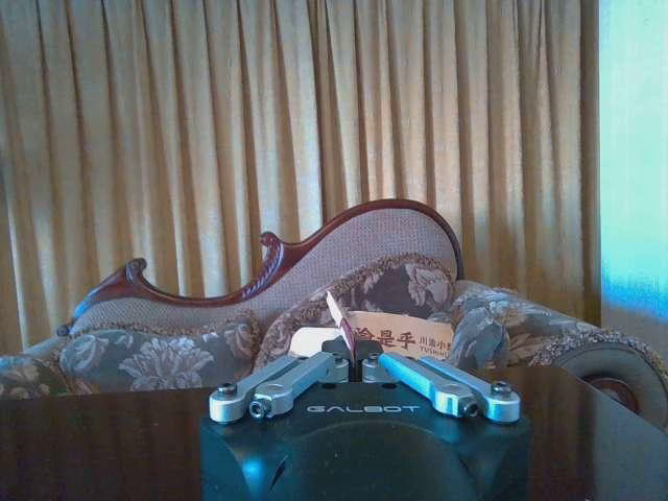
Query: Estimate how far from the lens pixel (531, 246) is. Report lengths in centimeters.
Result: 231.3 cm
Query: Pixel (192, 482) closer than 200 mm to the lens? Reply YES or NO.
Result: NO
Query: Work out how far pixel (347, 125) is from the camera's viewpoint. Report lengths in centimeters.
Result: 223.1 cm
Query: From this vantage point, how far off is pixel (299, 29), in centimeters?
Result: 214.5 cm
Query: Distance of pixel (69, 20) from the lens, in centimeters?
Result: 210.4 cm
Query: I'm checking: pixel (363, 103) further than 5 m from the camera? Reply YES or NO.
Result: NO
